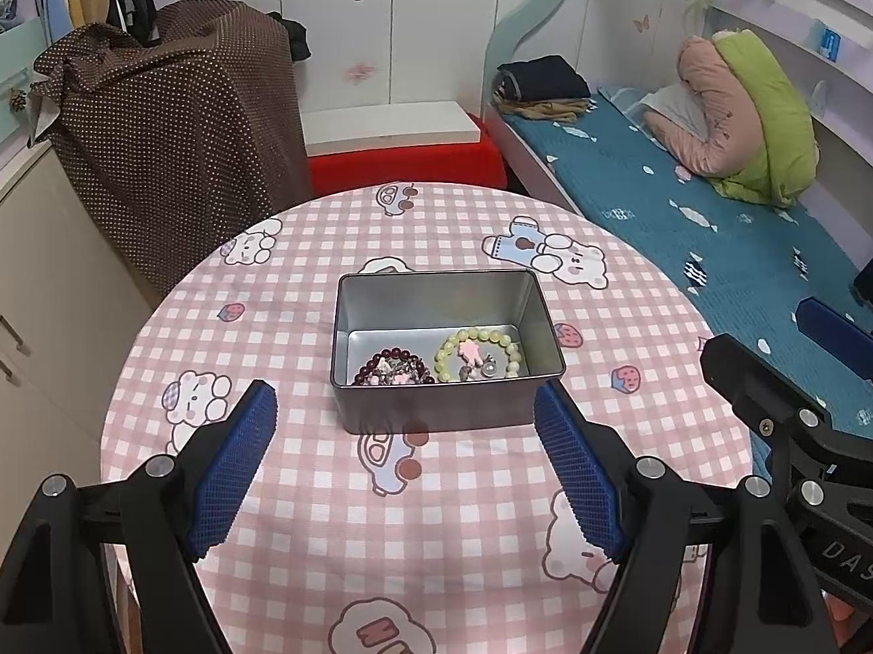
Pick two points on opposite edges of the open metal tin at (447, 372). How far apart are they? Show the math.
Actual size ≈ 11.5 cm
Opposite edges: (444, 272), (450, 431)
Size in pixels = √((450 - 444)² + (431 - 272)²) = 159 px
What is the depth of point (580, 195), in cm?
103.3
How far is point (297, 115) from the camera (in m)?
1.120
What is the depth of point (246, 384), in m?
0.304
